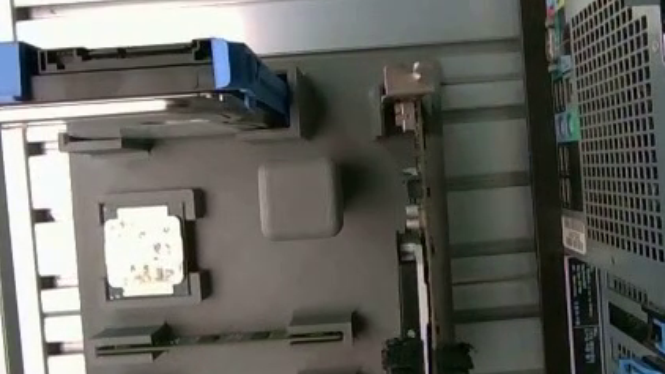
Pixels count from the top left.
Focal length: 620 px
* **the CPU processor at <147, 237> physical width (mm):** 49
